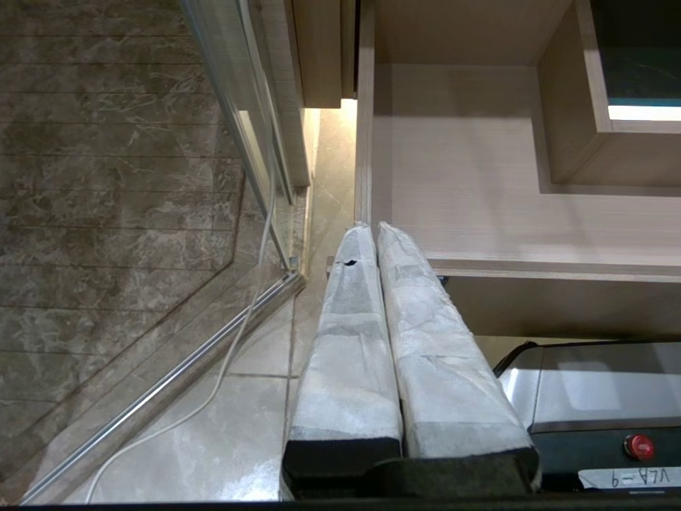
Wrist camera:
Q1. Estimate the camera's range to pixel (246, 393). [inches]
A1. about 28.2 inches

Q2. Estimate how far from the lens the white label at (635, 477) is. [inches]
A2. about 18.9 inches

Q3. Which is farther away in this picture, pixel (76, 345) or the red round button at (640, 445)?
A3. pixel (76, 345)

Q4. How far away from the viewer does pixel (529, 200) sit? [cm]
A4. about 57.3 centimetres

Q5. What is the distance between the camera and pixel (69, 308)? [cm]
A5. about 74.0 centimetres

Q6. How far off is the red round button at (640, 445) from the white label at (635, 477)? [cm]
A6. about 3.6 centimetres

